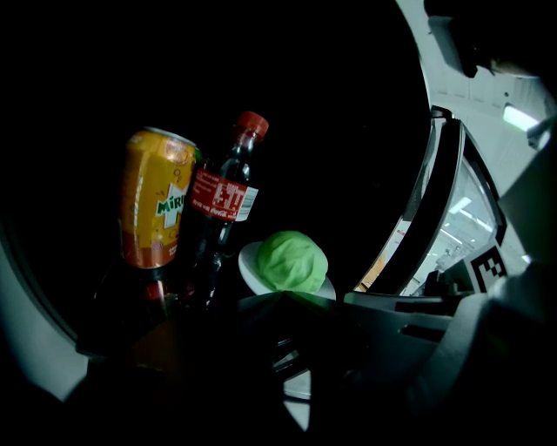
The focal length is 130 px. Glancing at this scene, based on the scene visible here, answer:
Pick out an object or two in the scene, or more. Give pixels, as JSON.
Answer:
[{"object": "orange soda can", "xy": [157, 199]}, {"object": "cola bottle", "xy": [222, 206]}, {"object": "cabbage", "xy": [291, 260]}]

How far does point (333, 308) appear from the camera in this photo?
61mm
